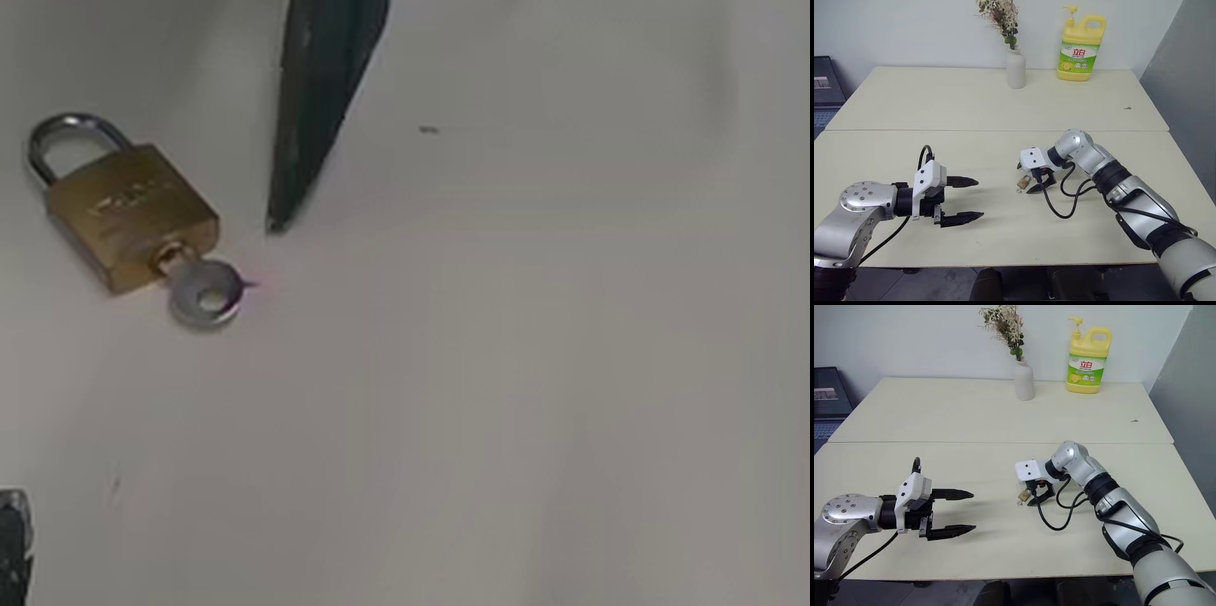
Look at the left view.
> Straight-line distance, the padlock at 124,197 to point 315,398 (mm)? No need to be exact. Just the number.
48
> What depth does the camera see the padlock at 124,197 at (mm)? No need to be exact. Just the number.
207
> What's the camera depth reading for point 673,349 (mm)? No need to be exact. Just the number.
214
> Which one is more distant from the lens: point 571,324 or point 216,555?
point 571,324
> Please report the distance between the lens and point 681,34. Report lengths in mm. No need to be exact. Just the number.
267
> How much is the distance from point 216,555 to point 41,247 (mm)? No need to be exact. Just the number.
67
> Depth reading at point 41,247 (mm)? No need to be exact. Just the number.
210
